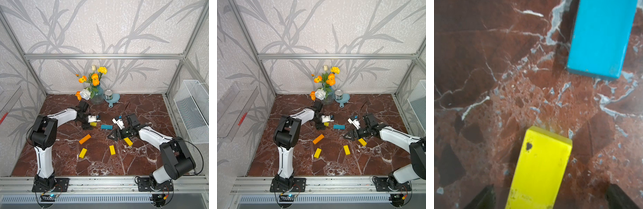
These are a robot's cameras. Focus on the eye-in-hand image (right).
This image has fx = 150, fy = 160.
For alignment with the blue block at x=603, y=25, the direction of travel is right.
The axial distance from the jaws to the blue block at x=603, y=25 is 24 millimeters.
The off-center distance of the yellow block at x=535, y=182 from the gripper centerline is 10 millimeters to the left.
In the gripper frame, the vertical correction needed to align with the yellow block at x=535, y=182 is 9 millimeters up.
